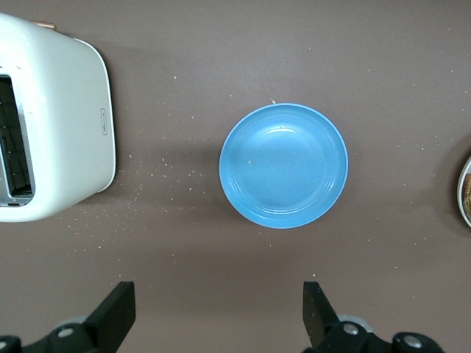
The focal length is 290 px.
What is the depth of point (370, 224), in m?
0.489
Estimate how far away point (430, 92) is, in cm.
43.3
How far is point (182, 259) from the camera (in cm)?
51.1
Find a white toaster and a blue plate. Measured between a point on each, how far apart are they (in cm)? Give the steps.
White toaster: pixel (57, 156), depth ≈ 31.1 cm
Blue plate: pixel (283, 161), depth ≈ 45.7 cm
Gap across the image ≈ 27.1 cm
Depth gap = 45.7 - 31.1 = 14.6 cm
Total distance = sqrt(gap across the image^2 + depth gap^2) = sqrt(27.1^2 + 14.6^2) = 30.8 cm
